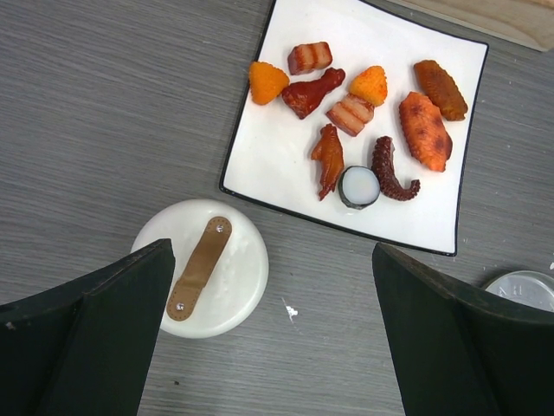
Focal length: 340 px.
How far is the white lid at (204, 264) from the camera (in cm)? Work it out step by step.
Physical size ≈ 10.4 cm
Endpoints: (180, 202), (229, 329)
Size in the image = √((229 - 180)² + (329 - 202)²) = 136 px
Distance from the camera = focal length · physical size / size in the image = 340 · 10.4 / 136 = 26.0 cm
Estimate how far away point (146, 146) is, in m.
0.279
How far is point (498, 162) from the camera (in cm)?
34.4
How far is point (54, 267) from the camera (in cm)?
25.7
